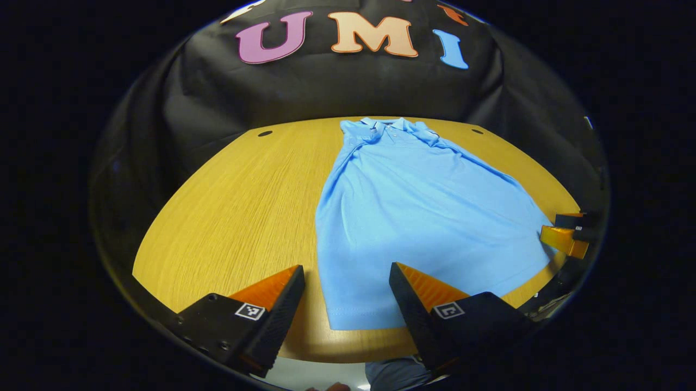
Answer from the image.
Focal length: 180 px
**Question:** How much further from the lens than the spot at (441, 215) is the spot at (368, 94)? Use a full sentence.
**Answer:** Compared with the spot at (441, 215), the spot at (368, 94) is farther from the lens by 34.4 centimetres.

**Question:** Tell me whether the spot at (389, 189) is closer to the camera than the spot at (342, 243). (Y/N)
**Answer:** N

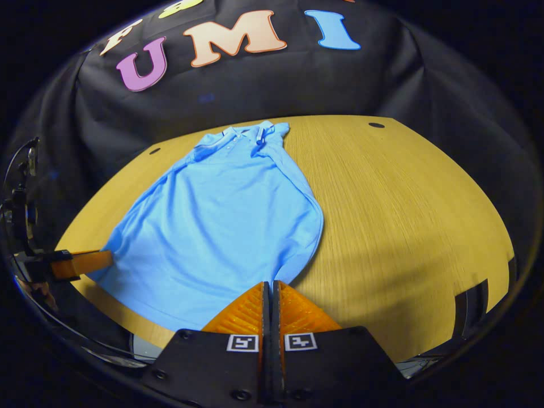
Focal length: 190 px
**Question:** How much further from the lens than the spot at (339, 179) is the spot at (305, 156)? Use a full sentence.
**Answer:** Compared with the spot at (339, 179), the spot at (305, 156) is farther from the lens by 7.3 centimetres.

**Question:** Tell me whether the spot at (208, 259) is closer to the camera than the spot at (398, 310). (Y/N)
**Answer:** N

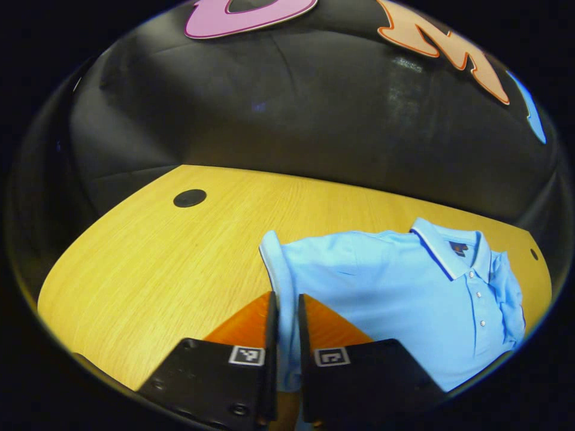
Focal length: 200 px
**Question:** How much further from the lens than the spot at (271, 357) is the spot at (290, 129)? Use a full sentence.
**Answer:** Compared with the spot at (271, 357), the spot at (290, 129) is farther from the lens by 19.8 centimetres.

**Question:** Tell me whether the spot at (352, 344) is closer to the camera than the spot at (283, 271). (Y/N)
**Answer:** Y

